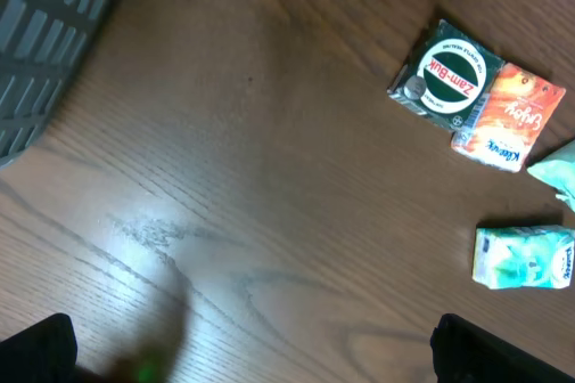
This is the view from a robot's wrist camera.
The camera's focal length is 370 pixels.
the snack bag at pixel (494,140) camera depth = 29.4 centimetres
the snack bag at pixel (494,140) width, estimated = 5.4 centimetres
